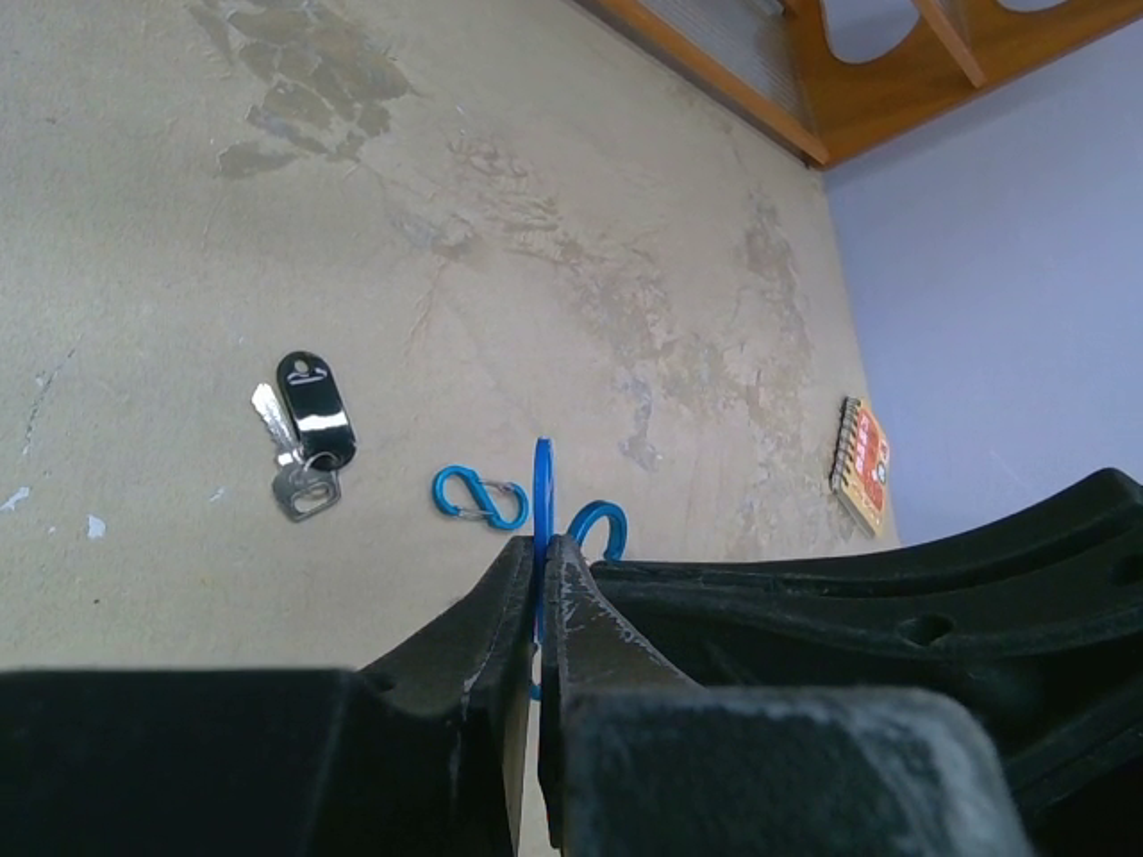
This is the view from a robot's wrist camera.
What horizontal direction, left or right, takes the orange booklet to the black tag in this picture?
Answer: Left
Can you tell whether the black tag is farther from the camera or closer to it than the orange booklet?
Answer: Closer
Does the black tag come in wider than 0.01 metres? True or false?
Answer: True
